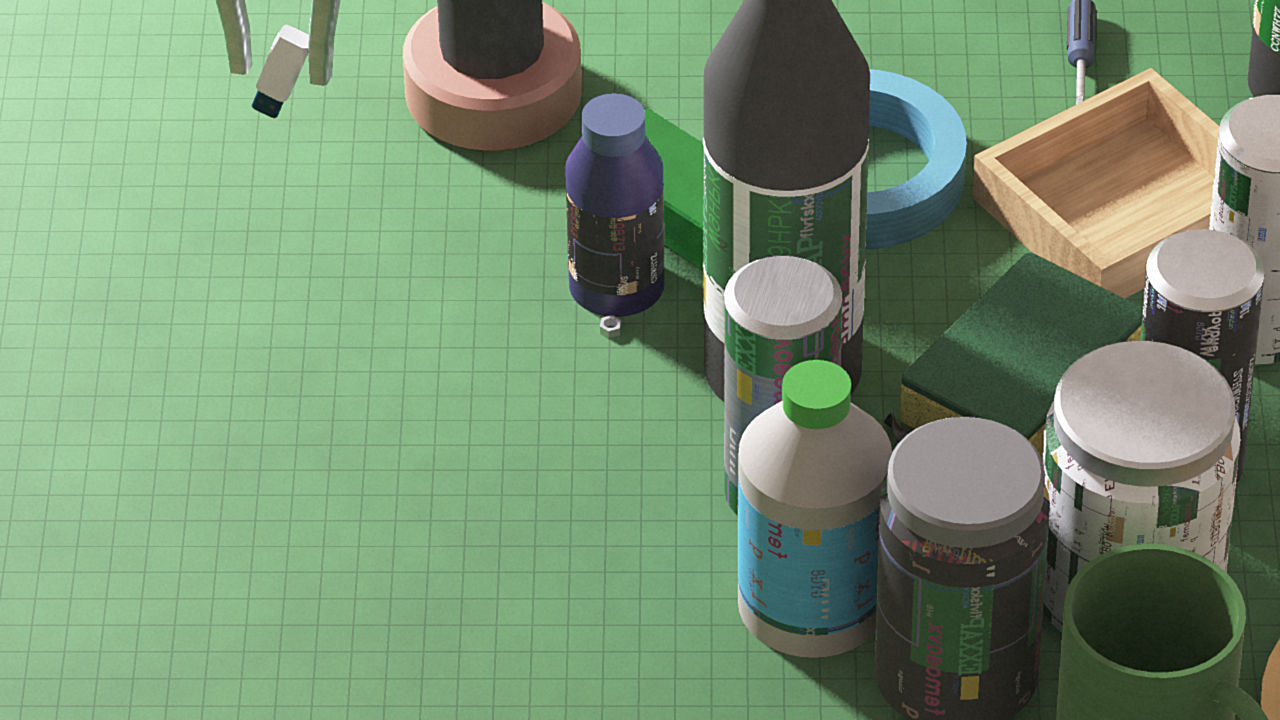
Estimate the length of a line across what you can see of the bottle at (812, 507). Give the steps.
Actual size: about 6.3 cm
Edges: (738, 501), (879, 514)
Apparent size = sqrt((879 - 738)^2 + (514 - 501)^2) = 142 px
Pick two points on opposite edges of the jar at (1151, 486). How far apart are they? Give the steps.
Actual size: about 8.3 cm
Edges: (1046, 486), (1234, 486)
Apparent size = 1234 - 1046 = 188 px
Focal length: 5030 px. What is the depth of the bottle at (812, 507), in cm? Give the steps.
Distance = focal length * actual size / apparent size = 5030 * 6.3 / 142 = 223.2 cm
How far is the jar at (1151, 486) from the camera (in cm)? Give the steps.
Distance = focal length * actual size / apparent size = 5030 * 8.3 / 188 = 222.1 cm
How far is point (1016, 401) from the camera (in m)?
2.353
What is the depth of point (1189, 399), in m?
2.219
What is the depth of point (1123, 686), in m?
2.145
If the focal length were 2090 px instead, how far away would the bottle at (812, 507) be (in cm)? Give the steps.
Distance = focal length * actual size / apparent size = 2090 * 6.3 / 142 = 92.7 cm
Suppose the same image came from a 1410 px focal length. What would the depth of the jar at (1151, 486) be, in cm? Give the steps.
Distance = focal length * actual size / apparent size = 1410 * 8.3 / 188 = 62.3 cm
